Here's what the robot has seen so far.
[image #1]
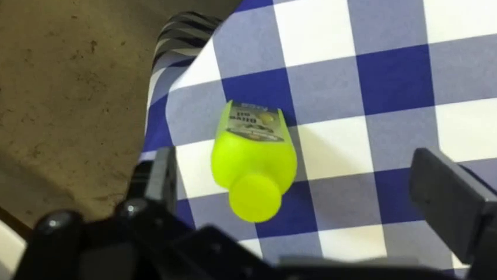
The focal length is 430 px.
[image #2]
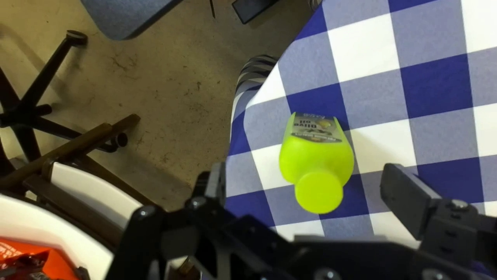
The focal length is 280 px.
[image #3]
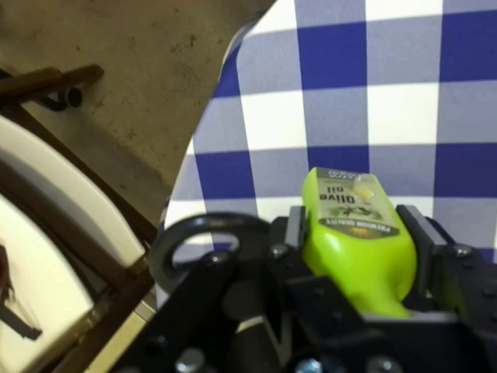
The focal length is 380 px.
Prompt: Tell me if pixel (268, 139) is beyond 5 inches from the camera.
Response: yes

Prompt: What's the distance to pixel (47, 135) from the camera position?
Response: 33.9 inches

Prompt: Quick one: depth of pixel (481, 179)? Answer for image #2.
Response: 8.8 inches

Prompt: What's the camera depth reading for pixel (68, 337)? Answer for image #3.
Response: 27.0 inches

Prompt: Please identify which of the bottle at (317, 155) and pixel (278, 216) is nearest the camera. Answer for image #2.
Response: the bottle at (317, 155)

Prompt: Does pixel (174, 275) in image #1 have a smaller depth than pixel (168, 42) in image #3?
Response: yes

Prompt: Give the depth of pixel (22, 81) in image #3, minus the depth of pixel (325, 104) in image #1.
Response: 24.2 inches

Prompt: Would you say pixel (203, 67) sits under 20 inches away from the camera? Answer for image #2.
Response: no

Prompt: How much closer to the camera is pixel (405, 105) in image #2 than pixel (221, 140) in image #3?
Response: 2.6 inches

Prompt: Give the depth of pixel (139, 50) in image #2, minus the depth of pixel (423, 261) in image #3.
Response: 36.7 inches

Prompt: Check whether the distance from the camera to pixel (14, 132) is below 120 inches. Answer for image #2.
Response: yes

